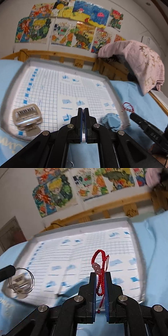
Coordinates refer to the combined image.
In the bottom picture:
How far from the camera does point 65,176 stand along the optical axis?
943 mm

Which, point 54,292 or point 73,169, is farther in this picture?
point 73,169

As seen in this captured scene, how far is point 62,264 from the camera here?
0.288m

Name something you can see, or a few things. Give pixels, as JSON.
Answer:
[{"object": "red braided bracelet", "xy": [100, 268]}, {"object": "thin wire hoop", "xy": [22, 280]}]

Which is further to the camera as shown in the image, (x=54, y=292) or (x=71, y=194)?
(x=71, y=194)

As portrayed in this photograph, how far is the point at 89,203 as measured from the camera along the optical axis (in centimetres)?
102.9

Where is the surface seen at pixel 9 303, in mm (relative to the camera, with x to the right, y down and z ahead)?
(-208, 142, 249)

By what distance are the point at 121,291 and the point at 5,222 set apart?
6.590 ft

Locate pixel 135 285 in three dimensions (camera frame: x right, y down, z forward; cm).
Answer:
(8.8, 5.9, 18.2)

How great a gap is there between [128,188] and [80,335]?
41.23 inches

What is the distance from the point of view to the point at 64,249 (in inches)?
12.87

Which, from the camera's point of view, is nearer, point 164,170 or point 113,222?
point 113,222

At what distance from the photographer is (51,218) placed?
4.049 ft

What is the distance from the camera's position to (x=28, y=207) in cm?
125.6

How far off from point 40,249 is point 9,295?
7.39 inches

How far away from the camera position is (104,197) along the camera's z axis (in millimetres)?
953

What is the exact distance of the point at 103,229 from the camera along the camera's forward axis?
0.333m

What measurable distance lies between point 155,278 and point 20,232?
5.741ft
